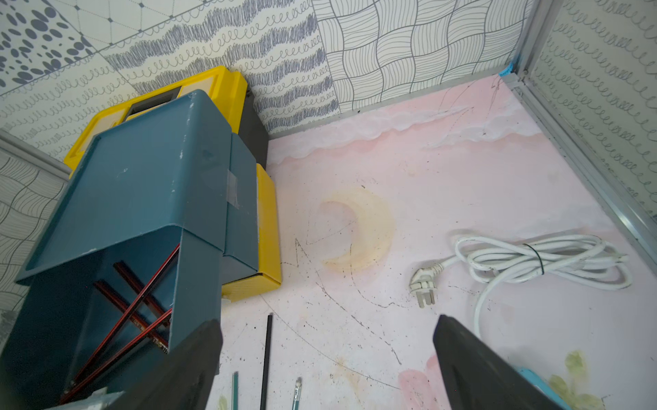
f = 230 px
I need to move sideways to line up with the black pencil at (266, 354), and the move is 0.088 m to the left.
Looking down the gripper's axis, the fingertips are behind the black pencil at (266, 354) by 0.144 m.
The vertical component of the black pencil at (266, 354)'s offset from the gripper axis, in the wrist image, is 0.252 m down.
